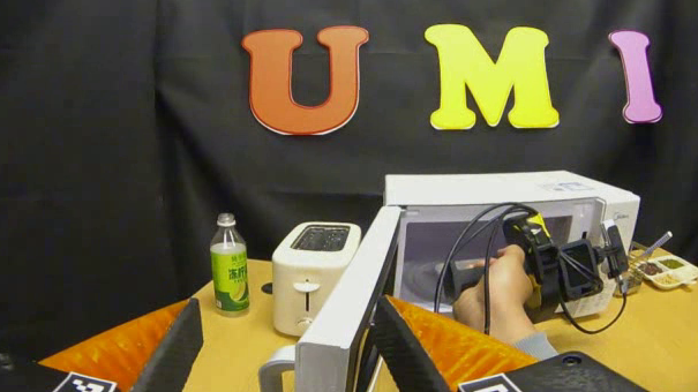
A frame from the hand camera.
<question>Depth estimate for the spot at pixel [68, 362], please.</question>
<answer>about 7.5 cm</answer>
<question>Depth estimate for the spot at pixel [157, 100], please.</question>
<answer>about 81.1 cm</answer>
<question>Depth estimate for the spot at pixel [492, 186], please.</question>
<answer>about 60.4 cm</answer>
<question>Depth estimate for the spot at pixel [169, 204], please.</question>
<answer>about 86.0 cm</answer>
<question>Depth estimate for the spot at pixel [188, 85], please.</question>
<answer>about 80.3 cm</answer>
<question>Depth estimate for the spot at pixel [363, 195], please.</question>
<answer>about 85.8 cm</answer>
